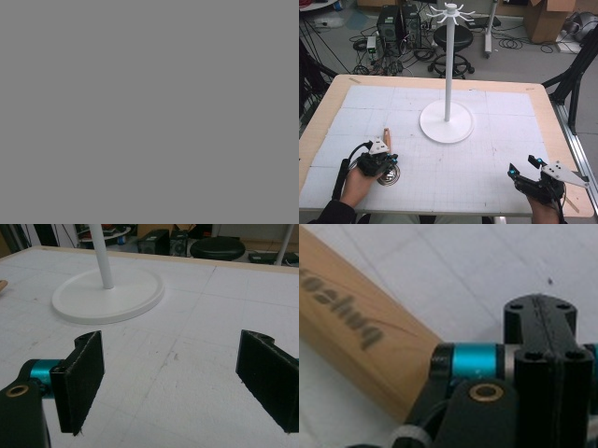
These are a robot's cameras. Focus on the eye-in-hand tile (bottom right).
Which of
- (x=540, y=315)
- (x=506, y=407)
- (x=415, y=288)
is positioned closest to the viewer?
(x=506, y=407)

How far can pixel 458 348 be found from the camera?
3.38 inches

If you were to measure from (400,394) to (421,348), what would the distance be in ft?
0.039

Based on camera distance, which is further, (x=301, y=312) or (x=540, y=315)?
(x=301, y=312)

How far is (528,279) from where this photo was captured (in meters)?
0.127

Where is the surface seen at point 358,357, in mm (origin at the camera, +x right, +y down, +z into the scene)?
(-23, 5, 107)

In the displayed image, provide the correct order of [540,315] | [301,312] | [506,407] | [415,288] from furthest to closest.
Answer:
[415,288] → [301,312] → [540,315] → [506,407]

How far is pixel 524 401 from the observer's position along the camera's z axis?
77 millimetres

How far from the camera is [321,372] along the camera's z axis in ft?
0.409

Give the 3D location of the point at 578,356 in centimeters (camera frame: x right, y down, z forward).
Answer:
(2.6, 0.4, 7.6)

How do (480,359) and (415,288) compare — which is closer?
(480,359)

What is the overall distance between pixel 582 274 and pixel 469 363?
0.208 ft

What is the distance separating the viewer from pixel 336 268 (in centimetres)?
11.5

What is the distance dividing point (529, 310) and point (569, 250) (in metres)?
0.049

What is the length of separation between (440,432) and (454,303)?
0.228 ft

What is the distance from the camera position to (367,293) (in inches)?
4.42

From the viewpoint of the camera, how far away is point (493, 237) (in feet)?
0.443

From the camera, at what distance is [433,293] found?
0.130 m

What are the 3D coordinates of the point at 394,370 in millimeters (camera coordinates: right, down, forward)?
(-12, 8, 92)

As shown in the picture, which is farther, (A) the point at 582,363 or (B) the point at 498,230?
(B) the point at 498,230

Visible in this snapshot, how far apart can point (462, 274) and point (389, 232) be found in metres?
0.032

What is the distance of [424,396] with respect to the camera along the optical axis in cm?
8.0

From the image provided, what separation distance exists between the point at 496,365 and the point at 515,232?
0.227ft
